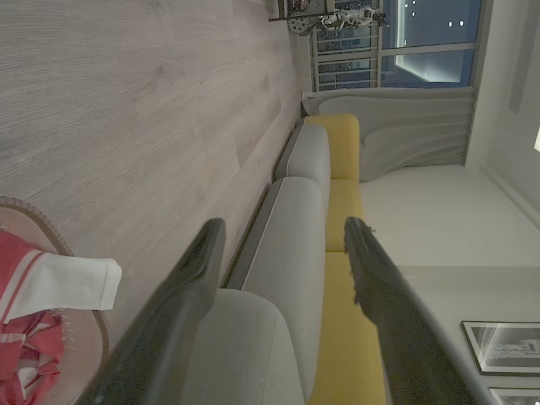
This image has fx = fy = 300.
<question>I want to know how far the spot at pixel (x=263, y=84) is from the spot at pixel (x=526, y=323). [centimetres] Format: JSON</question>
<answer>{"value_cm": 261.0}</answer>
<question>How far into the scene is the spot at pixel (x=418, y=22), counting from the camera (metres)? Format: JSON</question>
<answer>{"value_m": 3.276}</answer>
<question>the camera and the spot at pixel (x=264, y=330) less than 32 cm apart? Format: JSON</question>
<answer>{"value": false}</answer>
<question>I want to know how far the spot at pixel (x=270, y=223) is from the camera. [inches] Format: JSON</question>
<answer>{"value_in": 57.5}</answer>
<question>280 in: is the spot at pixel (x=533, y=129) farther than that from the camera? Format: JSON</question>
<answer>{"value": false}</answer>
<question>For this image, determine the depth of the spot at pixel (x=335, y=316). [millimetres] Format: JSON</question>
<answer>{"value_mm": 1665}</answer>
